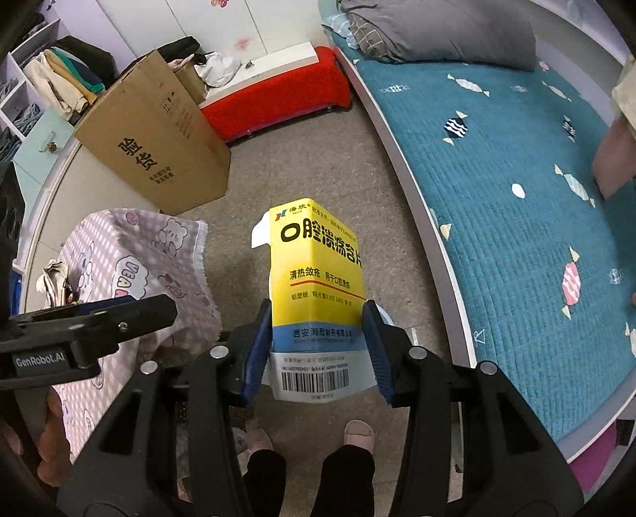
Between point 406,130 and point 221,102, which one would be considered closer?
point 406,130

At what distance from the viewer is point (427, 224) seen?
1.712 feet

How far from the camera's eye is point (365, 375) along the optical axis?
0.346ft

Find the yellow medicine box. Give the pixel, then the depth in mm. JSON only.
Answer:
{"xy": [316, 271], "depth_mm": 104}

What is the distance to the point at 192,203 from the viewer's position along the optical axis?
1.222 m

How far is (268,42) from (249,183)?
89.0 centimetres

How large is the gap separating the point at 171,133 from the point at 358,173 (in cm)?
85.7

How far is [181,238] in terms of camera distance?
1.742 ft

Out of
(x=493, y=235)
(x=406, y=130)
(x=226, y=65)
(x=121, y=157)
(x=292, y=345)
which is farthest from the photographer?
(x=226, y=65)

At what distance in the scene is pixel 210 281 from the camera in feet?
3.386

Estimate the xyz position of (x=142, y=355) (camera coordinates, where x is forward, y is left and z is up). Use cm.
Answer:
(22.5, 22.5, -14.0)

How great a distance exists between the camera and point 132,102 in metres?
0.606

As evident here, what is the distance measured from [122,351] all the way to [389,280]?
2.665ft

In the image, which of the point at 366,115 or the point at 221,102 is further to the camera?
the point at 366,115

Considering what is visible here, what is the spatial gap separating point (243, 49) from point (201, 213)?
1.022m

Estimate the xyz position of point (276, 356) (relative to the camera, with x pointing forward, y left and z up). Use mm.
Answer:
(91, 18, -45)

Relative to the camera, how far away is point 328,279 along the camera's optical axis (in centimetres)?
10.8

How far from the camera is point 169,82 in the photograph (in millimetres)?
764
